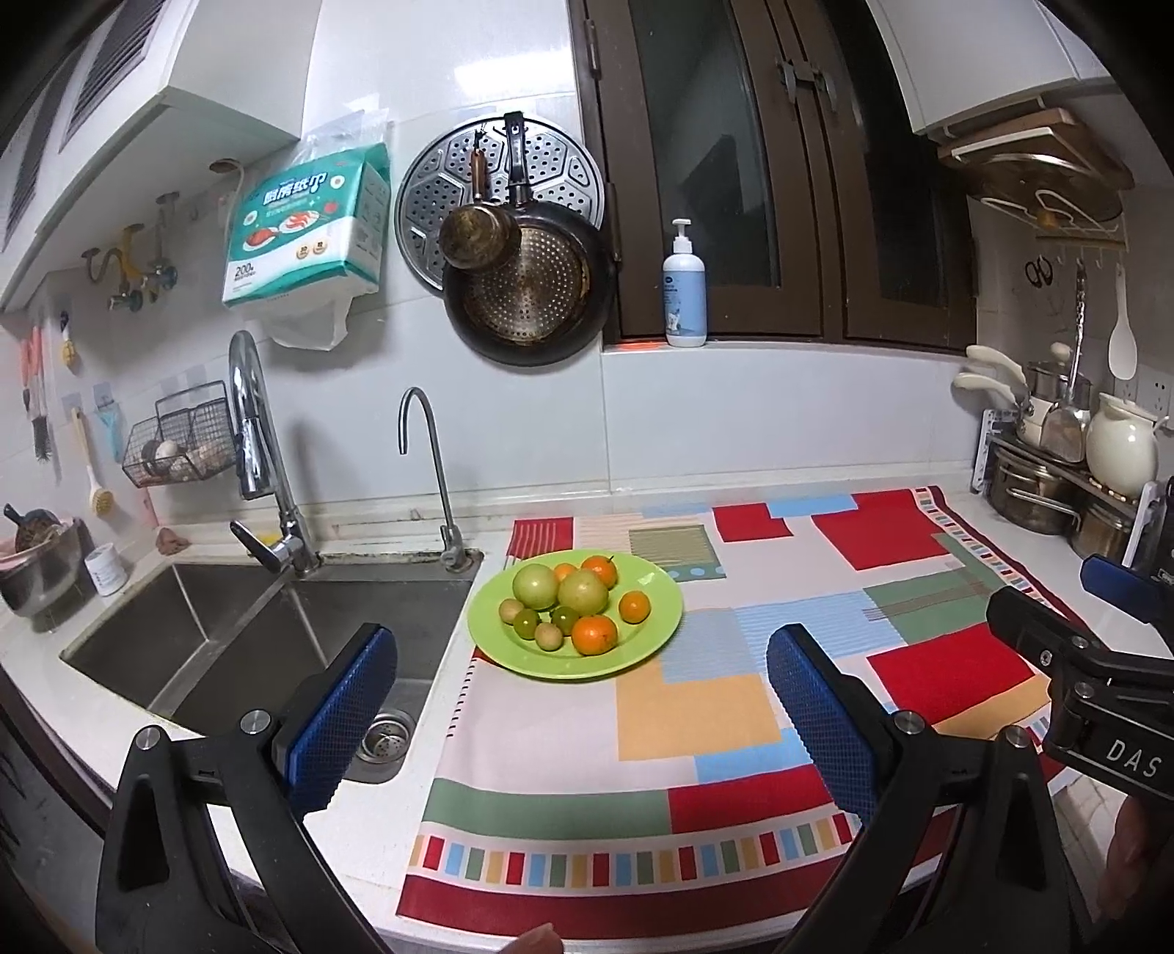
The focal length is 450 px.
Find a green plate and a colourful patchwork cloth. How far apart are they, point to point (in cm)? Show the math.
Green plate: pixel (519, 654), depth ≈ 40.2 cm
Colourful patchwork cloth: pixel (658, 800), depth ≈ 25.9 cm
Difference in the image plane ≈ 12.8 cm
Depth difference = 40.2 - 25.9 = 14.3 cm
Straight-line distance = sqrt(difference in the image plane^2 + depth difference^2) = sqrt(12.8^2 + 14.3^2) = 19.2 cm
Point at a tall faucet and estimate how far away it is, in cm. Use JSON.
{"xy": [258, 455], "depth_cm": 38.4}
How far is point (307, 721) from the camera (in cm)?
6.7
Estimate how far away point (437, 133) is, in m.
0.468
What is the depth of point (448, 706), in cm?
35.1
